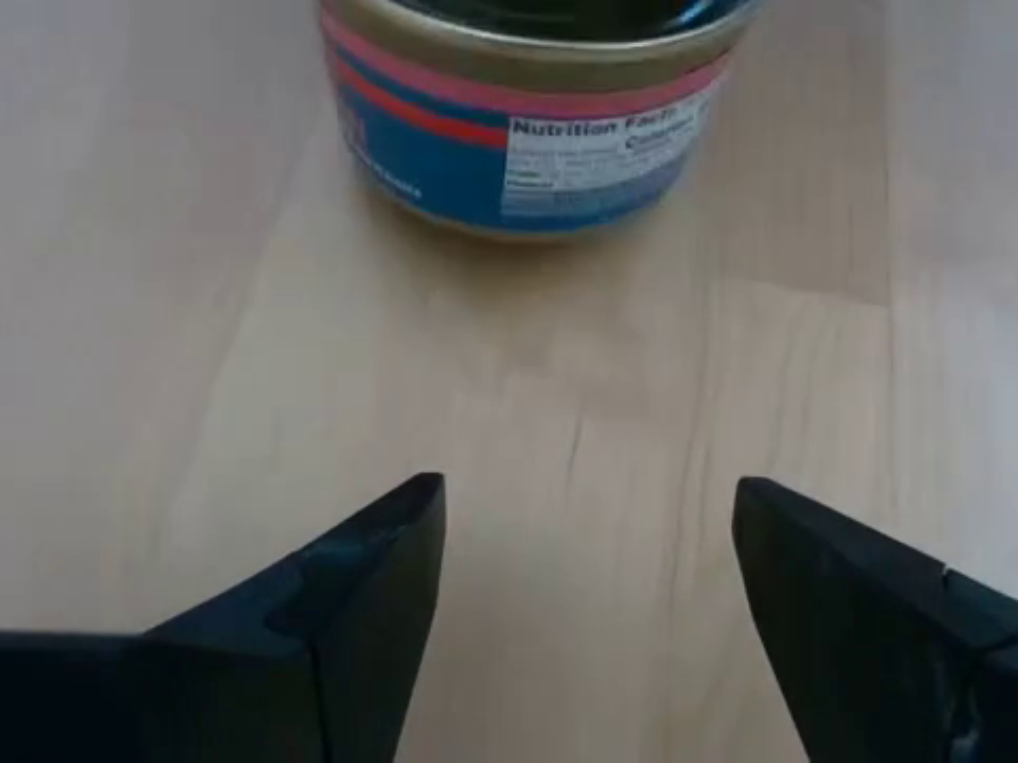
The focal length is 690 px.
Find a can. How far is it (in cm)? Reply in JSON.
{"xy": [522, 104], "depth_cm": 11.2}
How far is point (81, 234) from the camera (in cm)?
14.8
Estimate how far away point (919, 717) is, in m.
0.06
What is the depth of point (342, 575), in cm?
6.9
